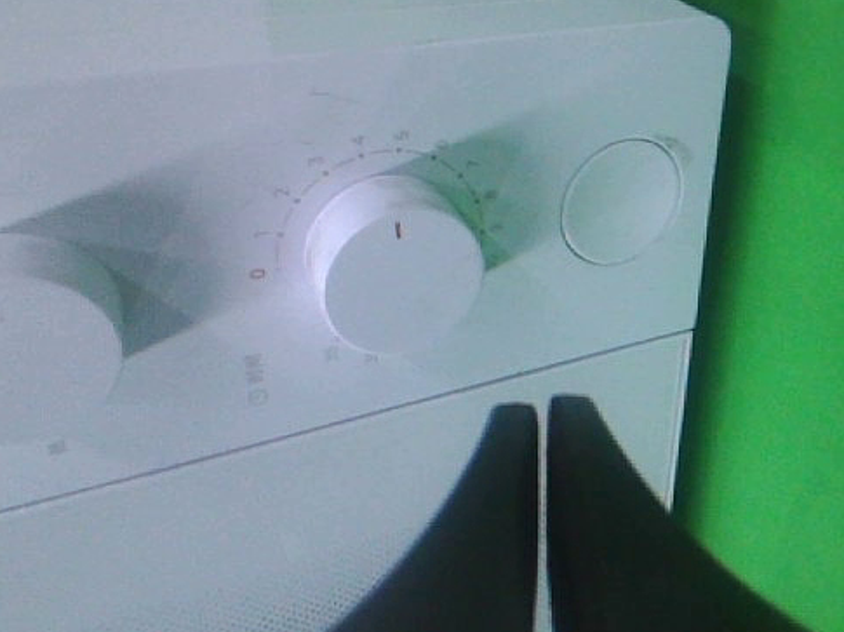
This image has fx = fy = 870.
the microwave near (x=315, y=6) z distance from camera: 207 mm
width across the round button near (x=620, y=201): 34 mm
